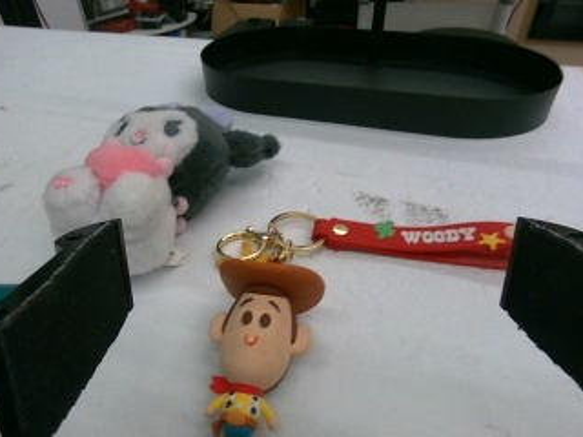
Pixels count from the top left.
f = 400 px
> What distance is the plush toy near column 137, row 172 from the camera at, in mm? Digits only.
157
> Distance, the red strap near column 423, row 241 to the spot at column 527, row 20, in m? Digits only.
2.550
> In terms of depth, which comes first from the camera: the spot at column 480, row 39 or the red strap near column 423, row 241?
red strap near column 423, row 241
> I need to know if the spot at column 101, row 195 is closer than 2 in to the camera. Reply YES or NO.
NO.
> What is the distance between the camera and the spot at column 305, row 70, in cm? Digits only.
39.7
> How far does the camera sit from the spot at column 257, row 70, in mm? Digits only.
398
